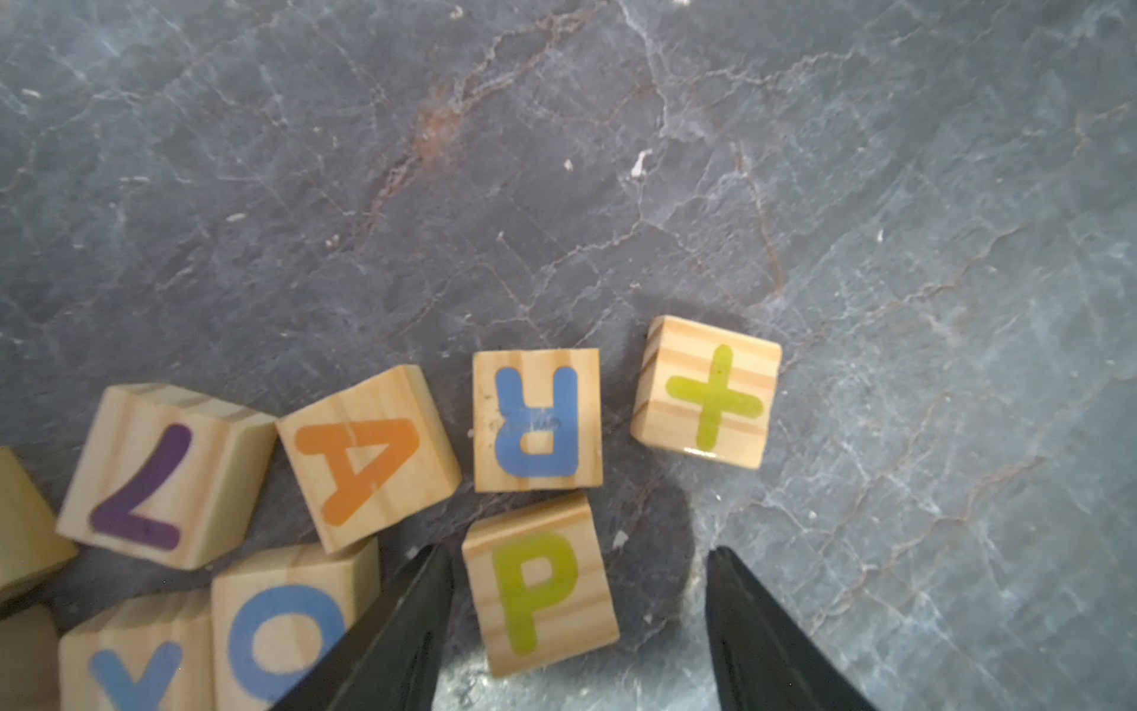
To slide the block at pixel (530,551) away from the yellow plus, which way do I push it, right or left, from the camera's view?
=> left
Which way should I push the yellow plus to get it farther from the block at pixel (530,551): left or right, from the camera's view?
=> right
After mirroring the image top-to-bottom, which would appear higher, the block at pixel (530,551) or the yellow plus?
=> the block
